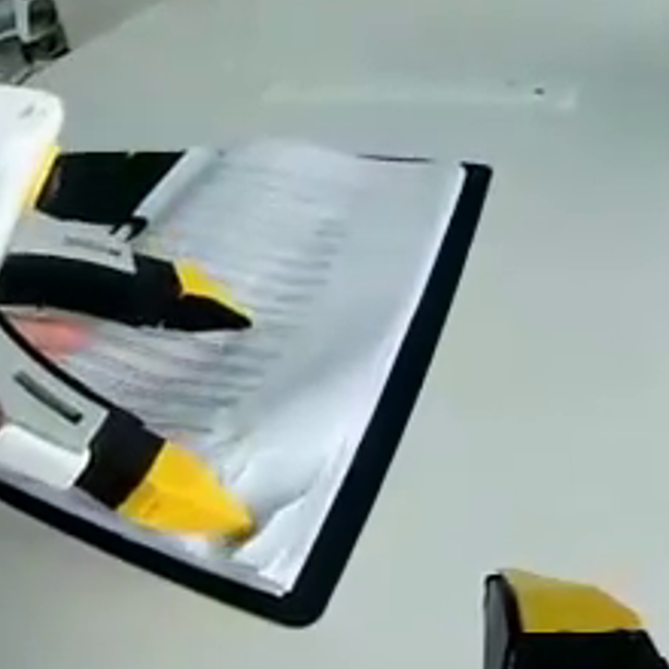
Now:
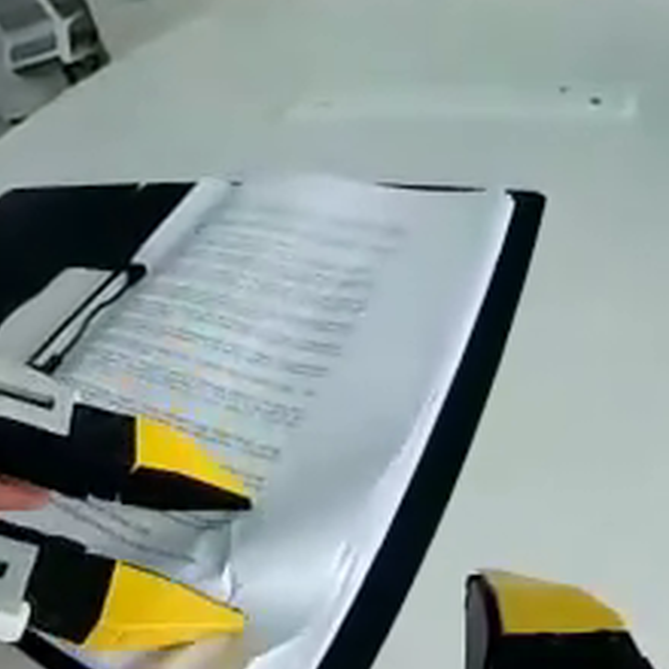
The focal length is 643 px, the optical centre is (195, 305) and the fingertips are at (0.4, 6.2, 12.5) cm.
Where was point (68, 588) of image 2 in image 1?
[125, 443]
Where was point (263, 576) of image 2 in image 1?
[271, 447]
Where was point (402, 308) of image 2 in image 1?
[371, 253]
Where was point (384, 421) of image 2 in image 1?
[360, 333]
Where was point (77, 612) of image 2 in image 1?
[127, 472]
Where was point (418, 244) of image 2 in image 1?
[382, 204]
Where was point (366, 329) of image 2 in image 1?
[340, 268]
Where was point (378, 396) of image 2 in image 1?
[354, 317]
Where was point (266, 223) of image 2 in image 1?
[250, 181]
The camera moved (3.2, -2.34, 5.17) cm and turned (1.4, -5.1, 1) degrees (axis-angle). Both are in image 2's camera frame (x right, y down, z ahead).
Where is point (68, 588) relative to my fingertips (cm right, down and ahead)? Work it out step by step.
Match in image 1: (125, 443)
Lens distortion: too large to triangulate
Estimated depth ≈ 16.2 cm
Right of the camera ≈ -3.5 cm
Down from the camera ≈ 7.8 cm
From the fingertips = (right, down, depth) - fingertips = (-3.5, 7.8, 16.2) - (0.4, 6.2, 12.5) = (-3.9, 1.6, 3.7) cm
Is that point where the fingertips would close? no
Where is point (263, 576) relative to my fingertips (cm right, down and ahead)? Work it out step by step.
Match in image 1: (271, 447)
Lens distortion: too large to triangulate
Estimated depth ≈ 19.0 cm
Right of the camera ≈ 2.1 cm
Down from the camera ≈ 8.6 cm
From the fingertips = (right, down, depth) - fingertips = (2.1, 8.6, 19.0) - (0.4, 6.2, 12.5) = (1.7, 2.4, 6.5) cm
Is that point where the fingertips would close? no
